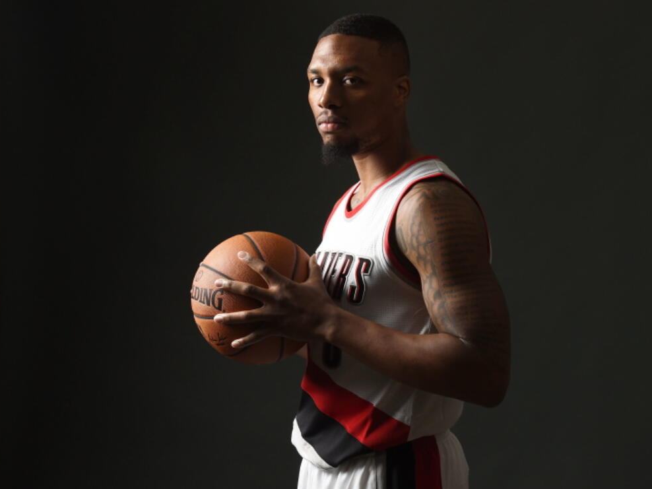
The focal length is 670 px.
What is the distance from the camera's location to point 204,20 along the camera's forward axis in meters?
3.10

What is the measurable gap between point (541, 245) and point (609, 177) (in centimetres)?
41

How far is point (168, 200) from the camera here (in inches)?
122

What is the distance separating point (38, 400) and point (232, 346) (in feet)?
6.98

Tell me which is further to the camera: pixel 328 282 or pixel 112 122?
pixel 112 122

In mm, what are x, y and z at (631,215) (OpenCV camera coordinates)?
(1296, -123, 2824)

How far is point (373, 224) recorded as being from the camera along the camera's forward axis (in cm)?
140

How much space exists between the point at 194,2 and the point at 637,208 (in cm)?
216

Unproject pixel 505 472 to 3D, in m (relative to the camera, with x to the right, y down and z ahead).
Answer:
(0.77, 0.97, 2.86)

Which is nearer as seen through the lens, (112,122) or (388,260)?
(388,260)

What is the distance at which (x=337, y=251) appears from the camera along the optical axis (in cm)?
148

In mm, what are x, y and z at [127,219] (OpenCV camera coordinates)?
(-908, -115, 3109)

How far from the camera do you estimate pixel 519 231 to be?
288cm

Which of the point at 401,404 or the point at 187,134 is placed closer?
the point at 401,404

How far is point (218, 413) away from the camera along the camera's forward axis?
3.08 meters

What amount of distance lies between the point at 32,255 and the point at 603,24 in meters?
2.71

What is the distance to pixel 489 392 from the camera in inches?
49.5

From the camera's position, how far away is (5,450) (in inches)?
122

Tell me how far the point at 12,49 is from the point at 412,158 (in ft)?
7.38

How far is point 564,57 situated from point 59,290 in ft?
8.08

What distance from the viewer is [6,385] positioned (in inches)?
122
